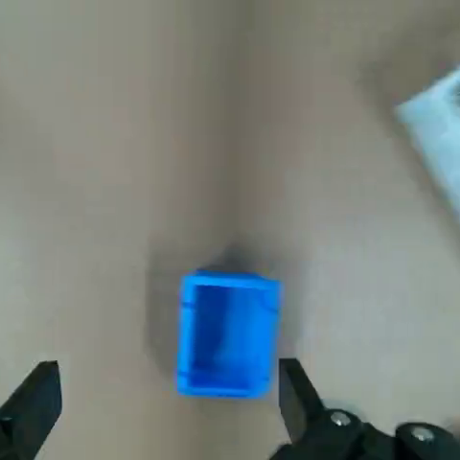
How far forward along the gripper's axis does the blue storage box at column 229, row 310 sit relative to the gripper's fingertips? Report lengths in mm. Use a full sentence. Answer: The forward offset of the blue storage box at column 229, row 310 from the gripper's fingertips along the gripper's axis is 363 millimetres.
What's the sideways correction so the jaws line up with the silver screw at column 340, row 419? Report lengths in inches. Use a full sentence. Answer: Lining my fingers up with the silver screw at column 340, row 419 takes a sideways move of 1.8 inches to the right.
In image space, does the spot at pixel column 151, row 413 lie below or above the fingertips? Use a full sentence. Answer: The spot at pixel column 151, row 413 appears below the fingertips in the picture.
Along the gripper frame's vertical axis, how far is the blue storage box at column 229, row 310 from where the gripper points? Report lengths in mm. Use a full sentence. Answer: The TCP, moving up or down in the gripper frame to center on the blue storage box at column 229, row 310, needs to go 100 millimetres down.
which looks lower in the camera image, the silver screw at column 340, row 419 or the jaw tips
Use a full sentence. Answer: The silver screw at column 340, row 419 is lower in the camera image.
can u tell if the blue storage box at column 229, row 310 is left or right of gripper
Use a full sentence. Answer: To reach the blue storage box at column 229, row 310, the hand has to go right.
